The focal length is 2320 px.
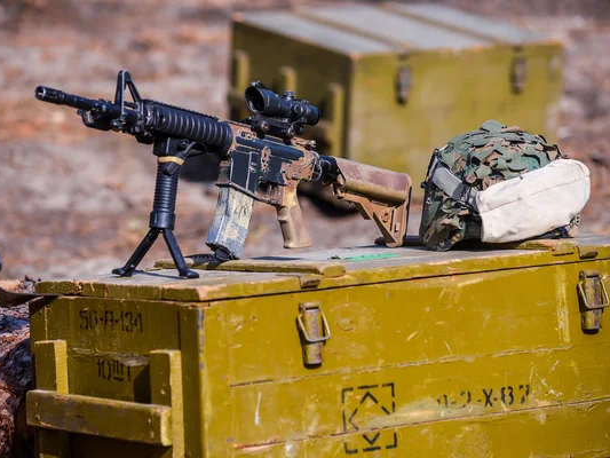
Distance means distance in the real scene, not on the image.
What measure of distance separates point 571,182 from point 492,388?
118 cm

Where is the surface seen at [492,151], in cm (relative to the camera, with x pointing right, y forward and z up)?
(85, 1050, 35)

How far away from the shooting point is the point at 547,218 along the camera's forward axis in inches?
402

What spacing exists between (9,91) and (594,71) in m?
9.07

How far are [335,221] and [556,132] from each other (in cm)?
271

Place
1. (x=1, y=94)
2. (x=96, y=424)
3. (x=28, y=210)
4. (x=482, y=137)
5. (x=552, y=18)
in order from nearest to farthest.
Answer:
(x=96, y=424) < (x=482, y=137) < (x=28, y=210) < (x=1, y=94) < (x=552, y=18)

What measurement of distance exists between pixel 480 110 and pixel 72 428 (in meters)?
14.8

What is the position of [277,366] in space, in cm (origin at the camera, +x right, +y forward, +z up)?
(-10, 866, -51)

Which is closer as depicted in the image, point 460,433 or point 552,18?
point 460,433

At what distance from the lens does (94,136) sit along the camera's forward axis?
93.7 feet

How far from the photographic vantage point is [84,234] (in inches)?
906

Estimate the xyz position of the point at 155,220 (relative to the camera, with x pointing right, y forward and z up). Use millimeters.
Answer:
(-601, 9315, 34)

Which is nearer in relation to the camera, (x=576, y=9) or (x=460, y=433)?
(x=460, y=433)

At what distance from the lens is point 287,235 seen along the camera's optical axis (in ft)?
33.7

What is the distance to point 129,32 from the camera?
3413cm

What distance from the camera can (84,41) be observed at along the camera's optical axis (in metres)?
33.2

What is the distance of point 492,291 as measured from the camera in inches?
380

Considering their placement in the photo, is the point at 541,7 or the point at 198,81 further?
the point at 541,7

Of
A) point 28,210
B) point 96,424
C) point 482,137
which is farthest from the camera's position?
point 28,210

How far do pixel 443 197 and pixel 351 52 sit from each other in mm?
11472

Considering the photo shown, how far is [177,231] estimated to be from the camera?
22.8 meters

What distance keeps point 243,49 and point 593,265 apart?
49.8 ft

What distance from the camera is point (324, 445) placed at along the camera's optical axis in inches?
348
